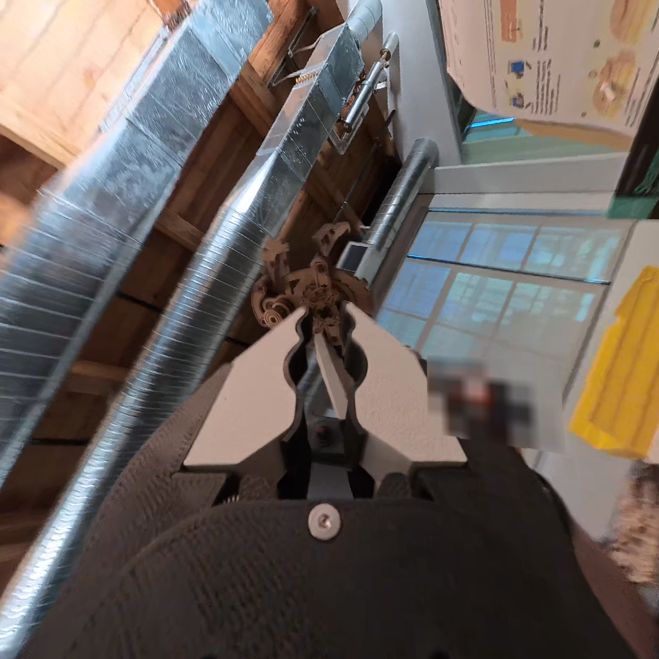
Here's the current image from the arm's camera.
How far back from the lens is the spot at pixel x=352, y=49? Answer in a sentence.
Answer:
The spot at pixel x=352, y=49 sits 2.149 m from the camera.
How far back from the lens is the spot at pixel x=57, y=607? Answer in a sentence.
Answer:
The spot at pixel x=57, y=607 sits 0.044 m from the camera.
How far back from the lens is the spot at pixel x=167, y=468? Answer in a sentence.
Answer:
The spot at pixel x=167, y=468 sits 0.063 m from the camera.
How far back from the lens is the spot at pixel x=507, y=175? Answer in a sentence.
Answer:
The spot at pixel x=507, y=175 sits 2.978 m from the camera.
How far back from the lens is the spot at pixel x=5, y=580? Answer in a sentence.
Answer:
The spot at pixel x=5, y=580 sits 2.092 m from the camera.
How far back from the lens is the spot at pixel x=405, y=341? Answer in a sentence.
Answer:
The spot at pixel x=405, y=341 sits 3.323 m from the camera.
